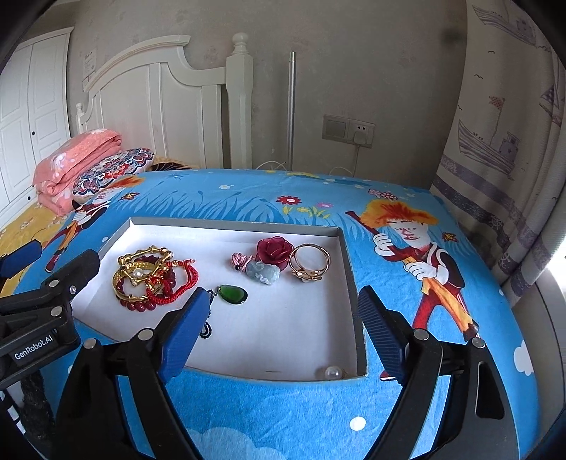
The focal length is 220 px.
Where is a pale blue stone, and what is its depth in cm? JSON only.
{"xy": [260, 272], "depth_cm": 21.7}
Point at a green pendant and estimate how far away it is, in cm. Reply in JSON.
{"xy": [232, 294], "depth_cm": 20.0}
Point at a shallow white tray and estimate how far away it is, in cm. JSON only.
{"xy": [292, 329], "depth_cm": 18.1}
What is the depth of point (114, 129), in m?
0.894
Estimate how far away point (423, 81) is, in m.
0.477
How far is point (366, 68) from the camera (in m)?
0.525
